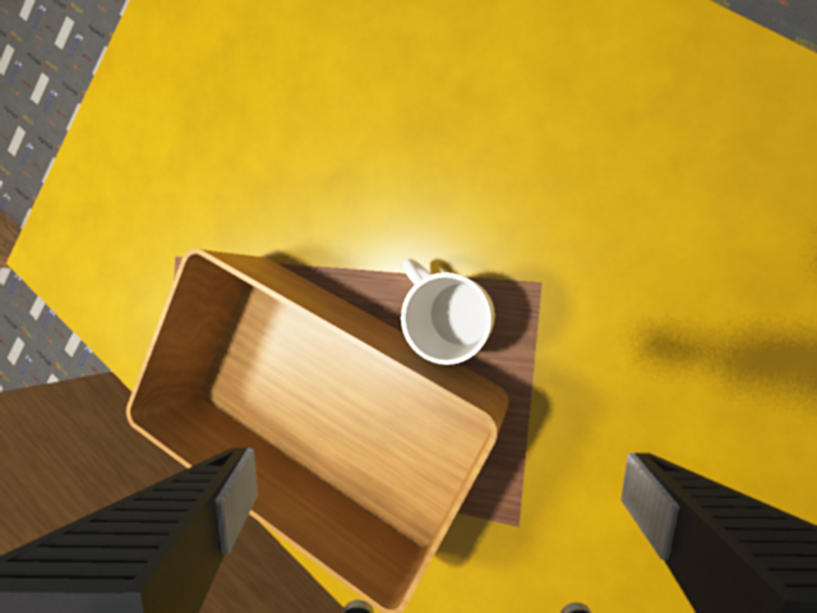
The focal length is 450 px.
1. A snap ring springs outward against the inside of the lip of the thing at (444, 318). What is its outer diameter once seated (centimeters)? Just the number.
8
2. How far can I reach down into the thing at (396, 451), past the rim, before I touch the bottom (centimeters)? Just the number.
11
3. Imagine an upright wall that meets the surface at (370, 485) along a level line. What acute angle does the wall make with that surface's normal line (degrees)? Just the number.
0
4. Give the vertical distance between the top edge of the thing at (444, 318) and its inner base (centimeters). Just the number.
8
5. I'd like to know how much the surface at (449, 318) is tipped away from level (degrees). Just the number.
0
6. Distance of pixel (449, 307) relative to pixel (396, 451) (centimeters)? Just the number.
18
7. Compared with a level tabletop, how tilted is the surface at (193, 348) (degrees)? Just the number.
90
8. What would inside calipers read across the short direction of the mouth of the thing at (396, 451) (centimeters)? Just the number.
20
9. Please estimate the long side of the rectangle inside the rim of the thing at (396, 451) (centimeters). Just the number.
35
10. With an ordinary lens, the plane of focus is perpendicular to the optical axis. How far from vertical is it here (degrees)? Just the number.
72
